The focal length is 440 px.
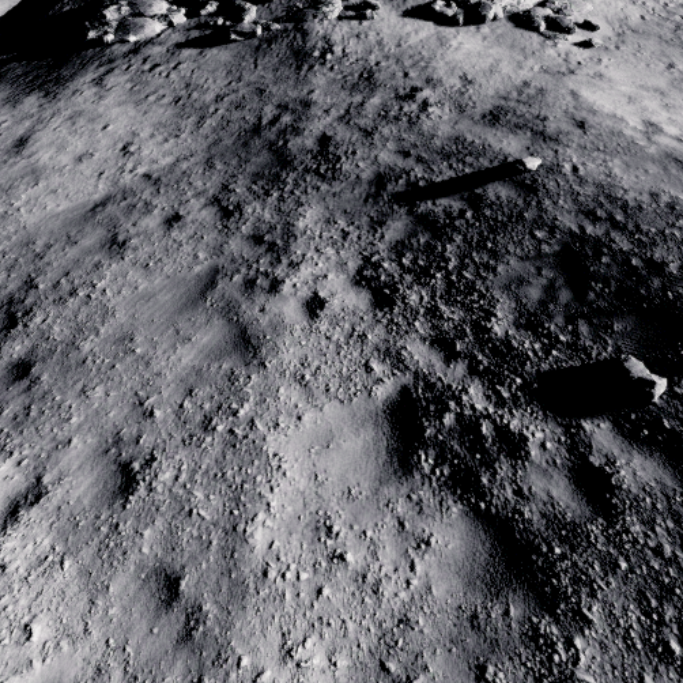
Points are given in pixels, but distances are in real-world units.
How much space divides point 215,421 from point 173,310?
2.44 m

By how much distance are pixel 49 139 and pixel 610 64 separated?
16.0 meters

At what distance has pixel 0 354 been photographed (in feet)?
20.8

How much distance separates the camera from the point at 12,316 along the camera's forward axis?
22.9 ft

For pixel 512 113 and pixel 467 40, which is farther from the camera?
pixel 467 40

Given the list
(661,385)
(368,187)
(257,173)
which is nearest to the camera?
(661,385)

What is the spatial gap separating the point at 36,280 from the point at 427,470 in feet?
24.1

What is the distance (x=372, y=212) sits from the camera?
8407 millimetres

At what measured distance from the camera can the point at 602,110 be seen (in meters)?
10.8

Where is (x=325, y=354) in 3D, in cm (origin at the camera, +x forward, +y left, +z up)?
(568, 20, -19)

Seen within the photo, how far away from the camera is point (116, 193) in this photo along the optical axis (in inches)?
383

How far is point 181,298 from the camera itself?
22.6 feet

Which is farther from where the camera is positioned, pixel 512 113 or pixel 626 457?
pixel 512 113

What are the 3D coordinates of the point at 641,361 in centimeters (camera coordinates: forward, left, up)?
(552, -382, -27)

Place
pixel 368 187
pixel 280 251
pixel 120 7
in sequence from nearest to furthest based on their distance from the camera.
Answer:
pixel 280 251, pixel 368 187, pixel 120 7

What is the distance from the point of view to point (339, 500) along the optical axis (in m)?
4.18

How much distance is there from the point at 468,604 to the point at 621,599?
47.9 inches

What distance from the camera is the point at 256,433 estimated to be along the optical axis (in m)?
4.79

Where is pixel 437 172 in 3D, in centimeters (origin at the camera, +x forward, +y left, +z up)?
(921, -198, 346)

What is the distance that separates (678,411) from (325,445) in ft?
13.0

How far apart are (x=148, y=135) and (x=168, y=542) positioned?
35.6 ft

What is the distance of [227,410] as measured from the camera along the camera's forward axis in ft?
16.7

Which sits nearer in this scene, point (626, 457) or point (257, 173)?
point (626, 457)
